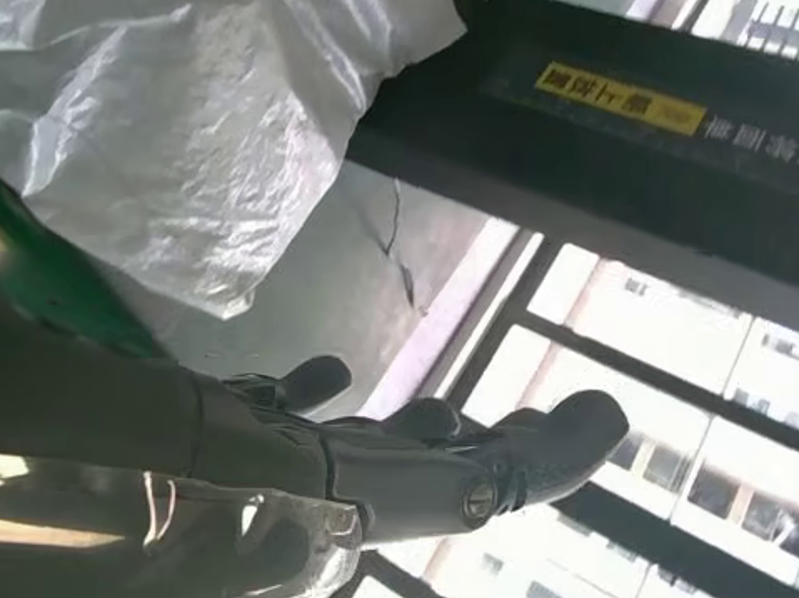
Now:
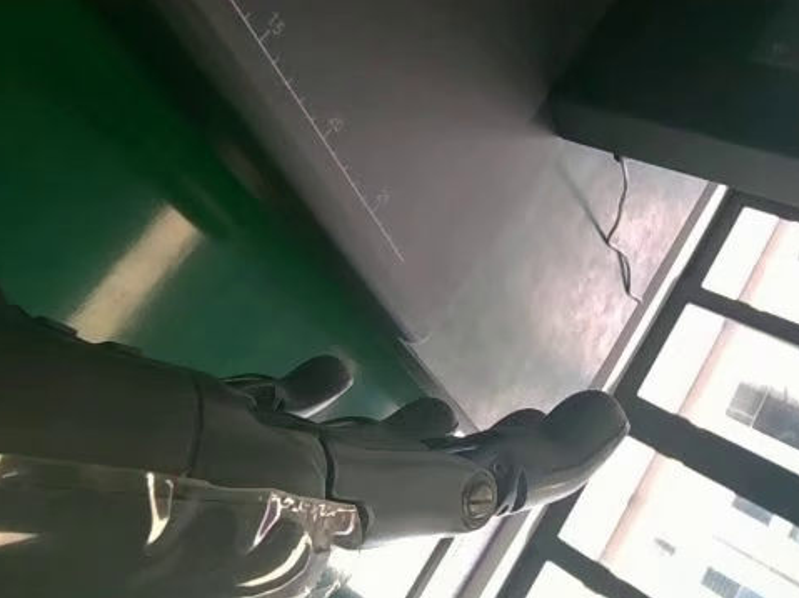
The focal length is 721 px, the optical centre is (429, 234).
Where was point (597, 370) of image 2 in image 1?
[384, 379]
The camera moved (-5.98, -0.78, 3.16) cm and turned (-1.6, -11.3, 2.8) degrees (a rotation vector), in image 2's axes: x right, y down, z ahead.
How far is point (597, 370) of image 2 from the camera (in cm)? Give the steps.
Match in image 1: (384, 379)
Lens distortion: small
Corrected for the turn = (384, 379) rotated by (1.6, 11.3, -2.8) degrees = (533, 358)
Parallax in x = 533 − 597 = -64 px
Pixels from centre = 533 − 429 = 104 px
Depth = (focal length × move right − pixels from centre × move ahead) ÷ parallax = (721 × (-5.98) − 104 × 3.16) ÷ (-64) = (-4311.58 − 328.64) ÷ (-64) = -4640.22 ÷ (-64) = 72.5 cm
